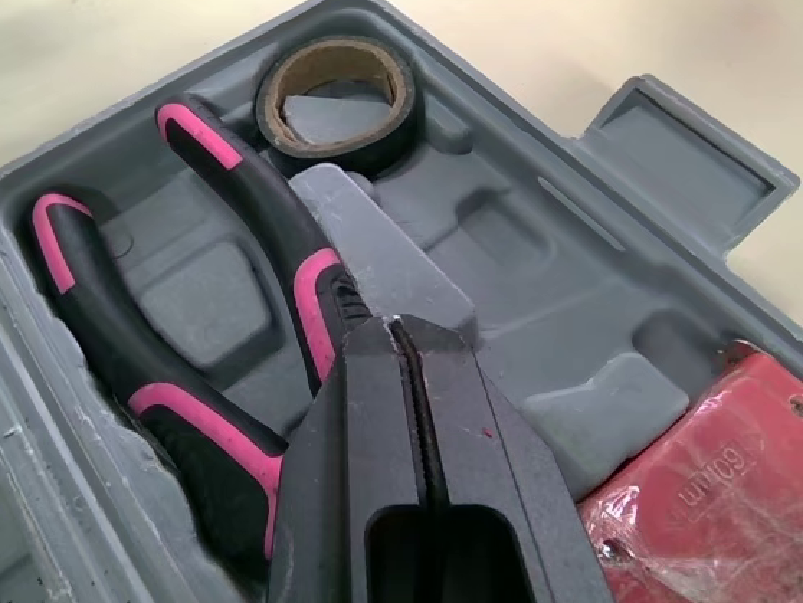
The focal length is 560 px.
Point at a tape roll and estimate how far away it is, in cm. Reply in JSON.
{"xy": [353, 59], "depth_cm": 14.9}
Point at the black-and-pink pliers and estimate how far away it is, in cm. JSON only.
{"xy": [225, 454], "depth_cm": 10.0}
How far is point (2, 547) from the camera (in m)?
0.101
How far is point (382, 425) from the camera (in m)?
0.064
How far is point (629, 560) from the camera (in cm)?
8.8
